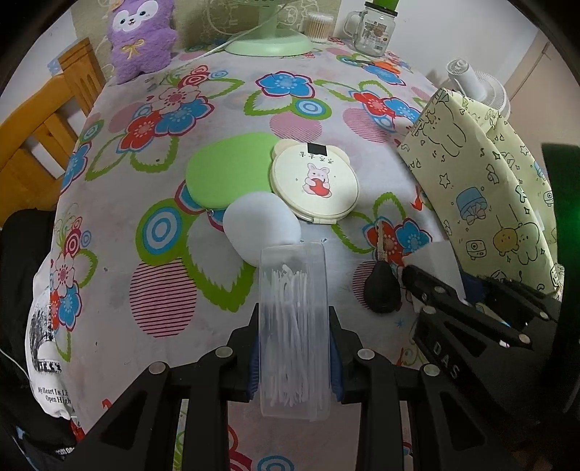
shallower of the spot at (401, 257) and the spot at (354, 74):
The spot at (401, 257)
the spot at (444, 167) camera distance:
15.2 centimetres
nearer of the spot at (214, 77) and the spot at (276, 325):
The spot at (276, 325)
